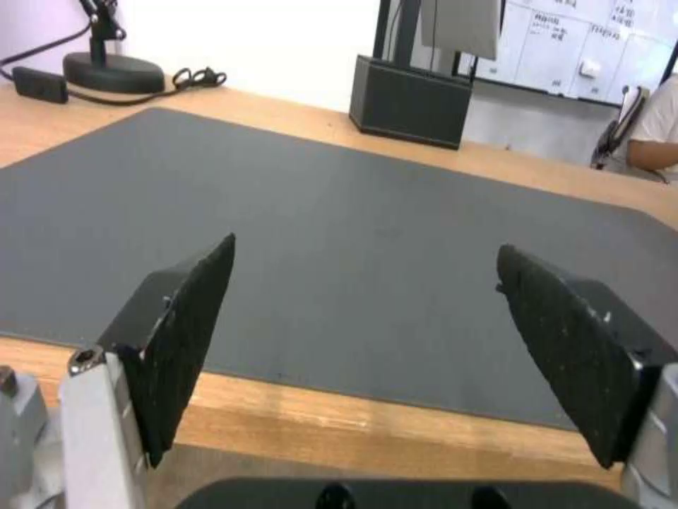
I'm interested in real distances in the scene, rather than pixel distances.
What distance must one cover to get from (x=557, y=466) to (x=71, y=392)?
211 mm

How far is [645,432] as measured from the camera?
0.075 m

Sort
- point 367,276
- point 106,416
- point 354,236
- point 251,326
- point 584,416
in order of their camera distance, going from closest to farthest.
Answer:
point 106,416
point 584,416
point 251,326
point 367,276
point 354,236

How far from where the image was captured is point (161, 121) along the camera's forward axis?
0.463m

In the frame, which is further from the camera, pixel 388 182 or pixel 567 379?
pixel 388 182

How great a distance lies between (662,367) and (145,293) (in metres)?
0.123

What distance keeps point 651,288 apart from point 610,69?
120.64 inches

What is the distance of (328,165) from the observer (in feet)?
1.446

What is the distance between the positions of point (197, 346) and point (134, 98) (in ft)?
1.851

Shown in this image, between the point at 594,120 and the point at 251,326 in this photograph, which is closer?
the point at 251,326

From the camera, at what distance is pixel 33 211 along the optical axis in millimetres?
244

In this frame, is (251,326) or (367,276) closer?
(251,326)

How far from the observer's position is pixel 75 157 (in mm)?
325

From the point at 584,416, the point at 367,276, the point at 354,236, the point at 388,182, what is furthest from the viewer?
the point at 388,182

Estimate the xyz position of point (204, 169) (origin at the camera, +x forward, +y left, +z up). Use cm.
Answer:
(36.2, 13.9, 7.0)

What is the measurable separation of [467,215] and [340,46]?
471 millimetres

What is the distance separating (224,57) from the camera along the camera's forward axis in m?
0.737

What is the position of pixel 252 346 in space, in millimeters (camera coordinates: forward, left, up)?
(189, 46, -36)

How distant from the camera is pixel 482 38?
162.6 cm

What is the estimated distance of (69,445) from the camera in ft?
0.202

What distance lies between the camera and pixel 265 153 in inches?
17.15

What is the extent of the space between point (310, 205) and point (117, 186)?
6.64 inches

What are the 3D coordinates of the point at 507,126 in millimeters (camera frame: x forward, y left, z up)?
(2918, -1454, 841)
